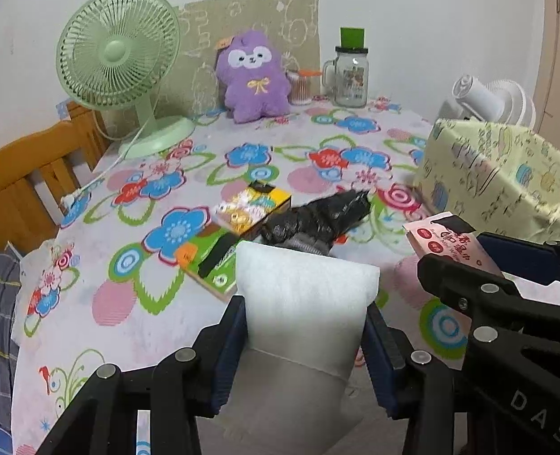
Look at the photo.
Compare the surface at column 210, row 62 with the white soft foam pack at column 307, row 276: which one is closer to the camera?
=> the white soft foam pack at column 307, row 276
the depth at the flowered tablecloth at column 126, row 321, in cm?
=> 21.4 centimeters
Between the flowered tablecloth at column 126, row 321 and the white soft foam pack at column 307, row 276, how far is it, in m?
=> 0.194 meters
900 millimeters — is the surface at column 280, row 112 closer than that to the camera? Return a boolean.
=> true
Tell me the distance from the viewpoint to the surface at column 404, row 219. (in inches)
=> 11.0 inches
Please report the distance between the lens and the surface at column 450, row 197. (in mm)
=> 236 millimeters
